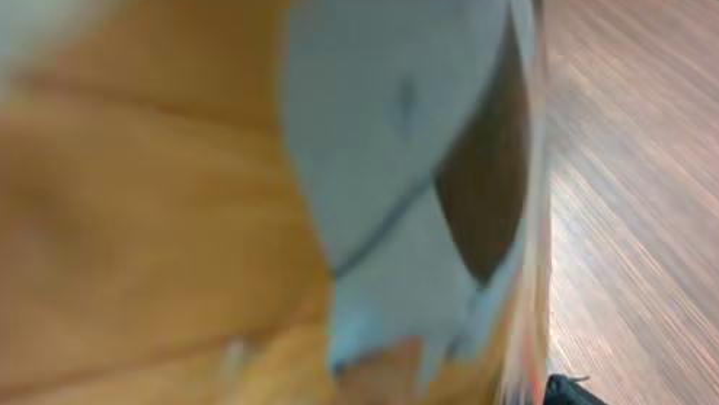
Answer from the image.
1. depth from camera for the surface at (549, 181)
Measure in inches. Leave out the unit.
12.6
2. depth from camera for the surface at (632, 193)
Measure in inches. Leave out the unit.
12.2
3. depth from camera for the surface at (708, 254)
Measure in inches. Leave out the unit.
10.7
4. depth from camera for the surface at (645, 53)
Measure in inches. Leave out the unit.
16.3
